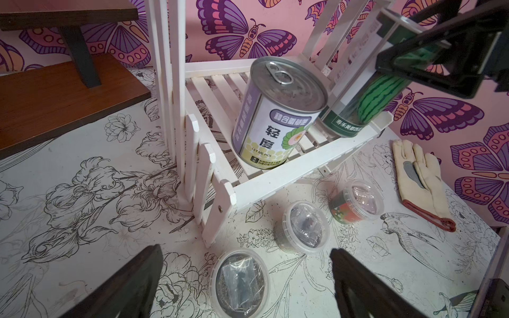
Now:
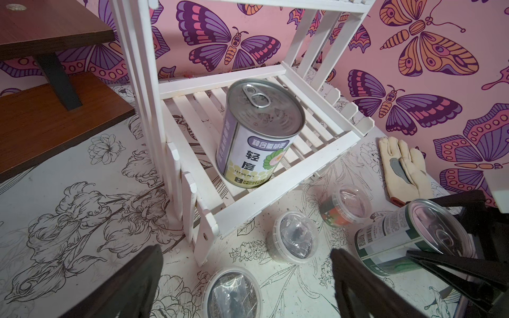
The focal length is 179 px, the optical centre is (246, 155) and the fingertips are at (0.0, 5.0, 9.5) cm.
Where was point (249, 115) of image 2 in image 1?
[272, 89]
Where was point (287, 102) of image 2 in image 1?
[309, 82]
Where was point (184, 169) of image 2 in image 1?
[202, 142]
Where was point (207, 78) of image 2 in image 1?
[225, 62]
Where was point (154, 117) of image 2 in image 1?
[175, 90]
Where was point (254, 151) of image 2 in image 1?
[275, 126]
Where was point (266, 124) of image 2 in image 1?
[289, 99]
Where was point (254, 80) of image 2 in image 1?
[277, 59]
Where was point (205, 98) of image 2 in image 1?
[223, 82]
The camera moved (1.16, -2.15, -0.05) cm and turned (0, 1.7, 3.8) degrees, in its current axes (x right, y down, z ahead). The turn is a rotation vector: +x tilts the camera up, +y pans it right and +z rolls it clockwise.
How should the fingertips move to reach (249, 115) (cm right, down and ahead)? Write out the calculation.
In image 1: (272, 89)
Lens distortion: small
Without the rotation = (272, 89) rotated by (0, -1.7, -3.8) degrees = (262, 88)
Parallax in y = 88 − 115 = -27 px
Pixels from centre = 88 − 155 = -67 px
Depth = (focal length × move down − pixels from centre × move ahead) / parallax = (179 × (-2.15) − (-67) × (-0.05)) / (-27) = (-384.85 − 3.35) / (-27) = -388.2 / (-27) = 14.4 cm
Right of the camera = (x − centre x) × depth / focal length = (249 − 246) × 14.4 / 179 = 0.2 cm
Down from the camera = (y − centre y) × depth / focal length = (115 − 155) × 14.4 / 179 = -3.2 cm
Offset = (right, down, depth) − fingertips = (0.2, -3.2, 14.4) − (0.0, 5.0, 9.5) = (0.2, -8.2, 4.9) cm
Would closing now pinch that exact spot? no
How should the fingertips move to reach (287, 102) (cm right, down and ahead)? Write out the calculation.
In image 1: (309, 82)
Lens distortion: small
Without the rotation = (309, 82) rotated by (0, -1.7, -3.8) degrees = (298, 79)
Parallax in y = 79 − 102 = -23 px
Pixels from centre = 79 − 155 = -76 px
Depth = (focal length × move down − pixels from centre × move ahead) / parallax = (179 × (-2.15) − (-76) × (-0.05)) / (-23) = (-384.85 − 3.8) / (-23) = -388.65 / (-23) = 16.9 cm
Right of the camera ≈ 3.9 cm
Down from the camera ≈ -4.8 cm
Offset = (right, down, depth) − fingertips = (3.9, -4.8, 16.9) − (0.0, 5.0, 9.5) = (3.9, -9.8, 7.4) cm
Would closing now pinch that exact spot? no
